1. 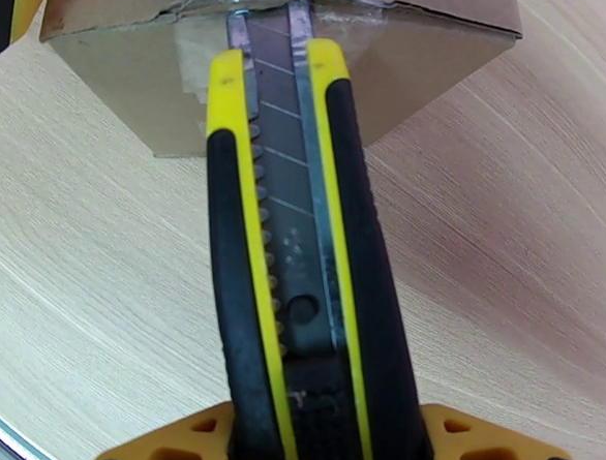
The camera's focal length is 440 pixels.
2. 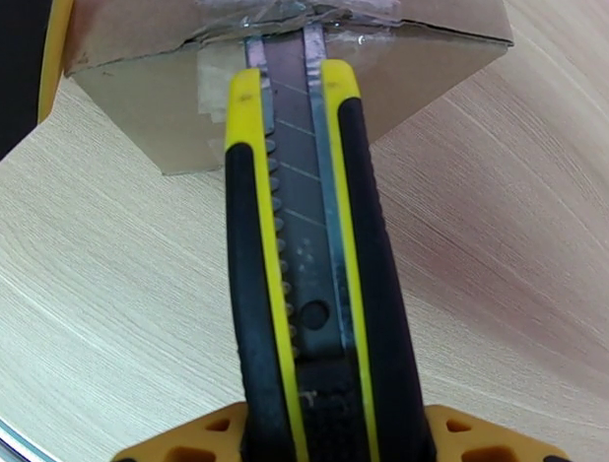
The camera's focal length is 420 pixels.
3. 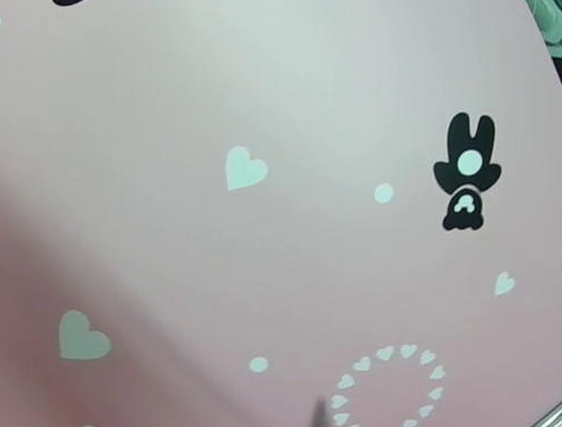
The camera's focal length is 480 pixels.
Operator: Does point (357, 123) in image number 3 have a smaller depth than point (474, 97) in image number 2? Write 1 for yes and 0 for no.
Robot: 0
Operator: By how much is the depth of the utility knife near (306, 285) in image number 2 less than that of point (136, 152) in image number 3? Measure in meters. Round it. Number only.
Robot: 0.38
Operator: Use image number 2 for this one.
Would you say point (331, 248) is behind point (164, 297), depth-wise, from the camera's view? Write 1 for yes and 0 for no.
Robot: 0
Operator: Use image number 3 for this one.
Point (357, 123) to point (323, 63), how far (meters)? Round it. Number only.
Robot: 0.07
